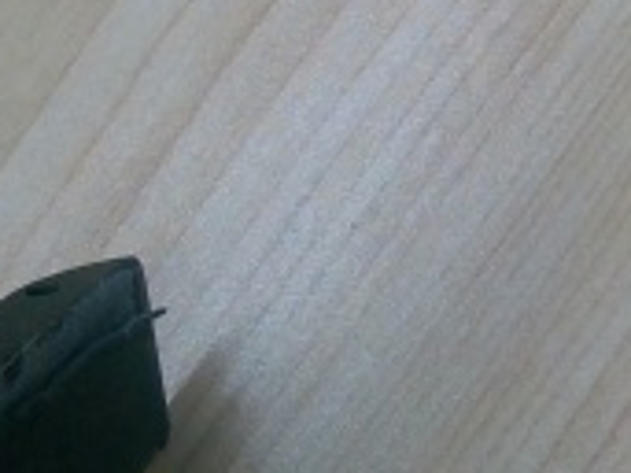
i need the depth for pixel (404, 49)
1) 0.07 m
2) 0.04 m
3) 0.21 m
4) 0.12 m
4) 0.12 m
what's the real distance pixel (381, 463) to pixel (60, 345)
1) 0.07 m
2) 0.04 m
2) 0.04 m
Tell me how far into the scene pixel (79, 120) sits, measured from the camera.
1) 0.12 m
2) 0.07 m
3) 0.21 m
1) 0.12 m
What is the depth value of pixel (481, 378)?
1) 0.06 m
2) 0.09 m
2) 0.09 m
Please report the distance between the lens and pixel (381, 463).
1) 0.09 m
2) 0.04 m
1) 0.09 m
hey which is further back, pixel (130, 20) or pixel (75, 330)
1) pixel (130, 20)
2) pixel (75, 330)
1) pixel (130, 20)
